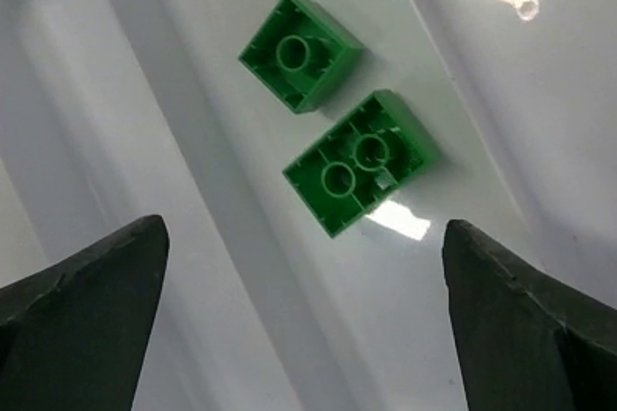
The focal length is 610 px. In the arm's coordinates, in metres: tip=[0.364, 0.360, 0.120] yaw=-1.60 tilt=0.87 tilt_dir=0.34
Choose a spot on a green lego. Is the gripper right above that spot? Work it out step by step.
Green lego: at (379, 145)
Spot straight below the gripper: (393, 194)
Error right in the picture ≈ -0.005 m
Error up in the picture ≈ 0.017 m
Picture right, in the arm's axes = (cos(yaw), sin(yaw)) = (cos(-1.60), sin(-1.60)) = (-0.029, -1.000)
Picture up, in the arm's axes = (-sin(yaw), cos(yaw)) = (1.000, -0.029)
Move = error right × picture right + error up × picture up = -0.005 × (-0.029, -1.000) + 0.017 × (1.000, -0.029) = (0.017, 0.005) m
Target = tip + move = (0.364, 0.360) + (0.017, 0.005) = (0.381, 0.365) m
Distance to move = √(0.017² + 0.005²) = 0.018 m
Lined up (within 0.02 m)? 0.018 < 0.02, so yes
